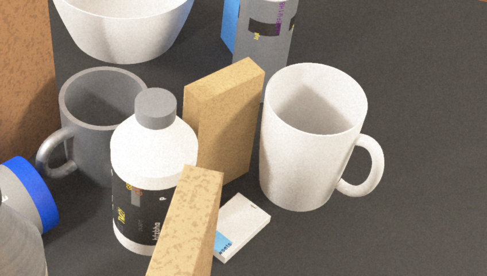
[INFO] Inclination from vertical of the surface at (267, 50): 0 deg
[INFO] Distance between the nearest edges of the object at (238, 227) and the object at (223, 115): 18 mm
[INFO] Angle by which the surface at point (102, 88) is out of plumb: 1 deg
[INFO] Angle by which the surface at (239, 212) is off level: 0 deg
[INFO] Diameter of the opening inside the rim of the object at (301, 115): 81 mm
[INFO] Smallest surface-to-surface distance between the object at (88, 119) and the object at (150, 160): 14 mm
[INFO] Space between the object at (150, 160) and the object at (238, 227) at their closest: 4 mm
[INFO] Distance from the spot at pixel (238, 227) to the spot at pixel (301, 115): 120 mm
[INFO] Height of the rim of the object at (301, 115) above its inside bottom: 102 mm
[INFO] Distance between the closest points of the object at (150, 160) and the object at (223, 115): 8 mm
